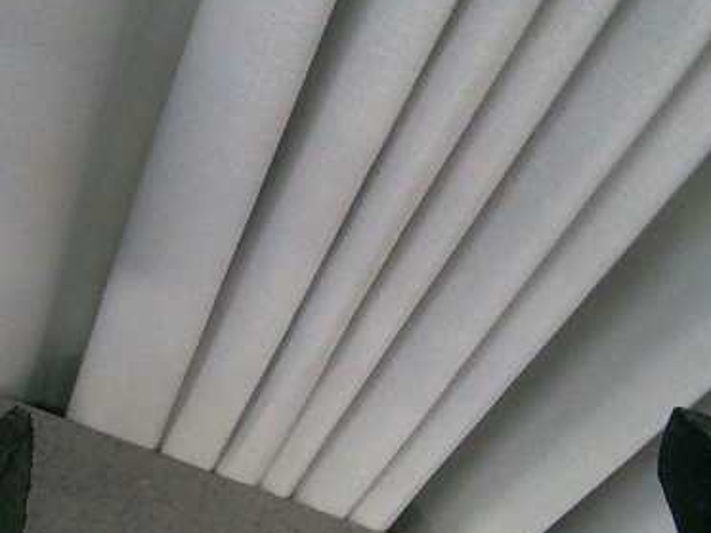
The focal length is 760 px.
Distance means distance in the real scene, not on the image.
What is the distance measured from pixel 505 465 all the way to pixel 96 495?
9.33 inches

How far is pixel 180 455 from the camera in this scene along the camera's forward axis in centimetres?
44.8

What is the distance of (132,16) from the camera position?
31.2 cm

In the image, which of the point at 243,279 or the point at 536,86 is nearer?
the point at 536,86

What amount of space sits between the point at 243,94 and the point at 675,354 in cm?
23.7

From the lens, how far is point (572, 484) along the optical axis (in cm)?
44.1

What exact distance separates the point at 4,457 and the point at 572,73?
25.2 cm

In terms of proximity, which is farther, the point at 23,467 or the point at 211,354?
the point at 211,354

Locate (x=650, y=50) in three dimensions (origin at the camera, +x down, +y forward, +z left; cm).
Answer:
(-7.4, 27.1, -10.0)

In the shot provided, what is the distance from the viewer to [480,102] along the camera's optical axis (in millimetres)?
289

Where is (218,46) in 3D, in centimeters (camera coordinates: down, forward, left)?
(-8.5, 28.9, 5.3)

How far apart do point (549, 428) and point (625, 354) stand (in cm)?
6.8

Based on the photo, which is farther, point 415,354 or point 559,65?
point 415,354

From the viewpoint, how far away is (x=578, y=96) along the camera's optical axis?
0.947 ft

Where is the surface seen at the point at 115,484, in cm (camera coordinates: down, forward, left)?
(12.3, 41.8, 13.5)

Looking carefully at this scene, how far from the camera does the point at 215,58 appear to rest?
0.955 feet

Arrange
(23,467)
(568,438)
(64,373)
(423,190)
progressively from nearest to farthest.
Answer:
(23,467) < (423,190) < (568,438) < (64,373)

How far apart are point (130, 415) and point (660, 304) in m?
0.285

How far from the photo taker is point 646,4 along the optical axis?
0.266 m

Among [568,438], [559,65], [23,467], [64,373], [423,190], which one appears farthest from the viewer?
[64,373]

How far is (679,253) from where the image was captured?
365 mm

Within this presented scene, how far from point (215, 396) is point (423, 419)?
11.2 centimetres

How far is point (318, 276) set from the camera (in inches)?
13.76
